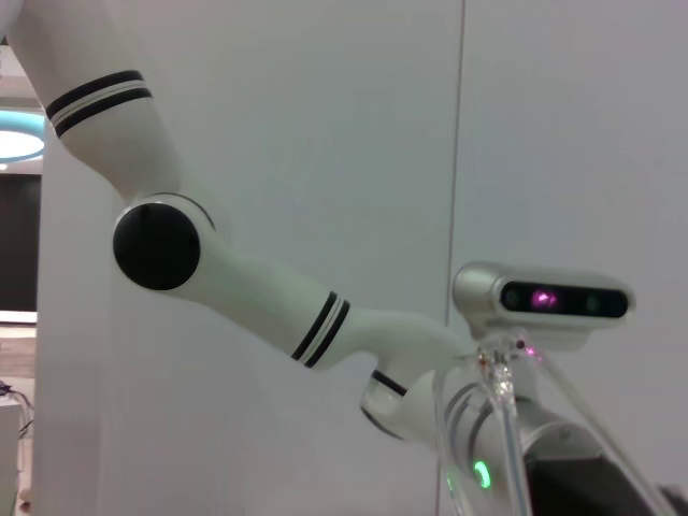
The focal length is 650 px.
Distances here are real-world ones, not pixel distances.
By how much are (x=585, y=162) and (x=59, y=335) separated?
3.925 ft

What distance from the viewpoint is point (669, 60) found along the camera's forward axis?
2.483ft

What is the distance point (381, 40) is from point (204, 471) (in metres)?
0.540

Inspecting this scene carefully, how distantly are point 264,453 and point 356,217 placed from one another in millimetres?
303

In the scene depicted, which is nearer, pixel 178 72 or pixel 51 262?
pixel 178 72

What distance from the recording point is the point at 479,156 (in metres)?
0.757

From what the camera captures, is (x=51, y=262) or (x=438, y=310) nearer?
(x=438, y=310)

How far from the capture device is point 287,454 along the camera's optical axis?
0.786 m

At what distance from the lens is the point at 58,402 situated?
58.49 inches

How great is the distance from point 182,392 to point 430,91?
454mm

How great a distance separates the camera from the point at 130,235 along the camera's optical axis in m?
0.417

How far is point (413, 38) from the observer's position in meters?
0.723

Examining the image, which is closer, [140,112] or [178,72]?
[140,112]

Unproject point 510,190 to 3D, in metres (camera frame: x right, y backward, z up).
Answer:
(0.186, -0.763, 0.081)

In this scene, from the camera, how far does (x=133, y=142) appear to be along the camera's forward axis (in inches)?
16.89

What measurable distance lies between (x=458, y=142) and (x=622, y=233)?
0.737 ft

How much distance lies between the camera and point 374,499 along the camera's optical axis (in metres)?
0.795

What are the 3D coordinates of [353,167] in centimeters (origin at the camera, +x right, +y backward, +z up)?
(0.2, -75.3, 10.7)

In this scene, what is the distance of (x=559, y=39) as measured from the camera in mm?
735

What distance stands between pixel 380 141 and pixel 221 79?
189 millimetres

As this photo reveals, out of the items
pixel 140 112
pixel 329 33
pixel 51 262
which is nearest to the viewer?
pixel 140 112

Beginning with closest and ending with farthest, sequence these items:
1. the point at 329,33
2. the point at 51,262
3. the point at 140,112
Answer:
the point at 140,112
the point at 329,33
the point at 51,262

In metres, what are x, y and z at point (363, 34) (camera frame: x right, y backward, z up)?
(0.014, -0.720, 0.247)
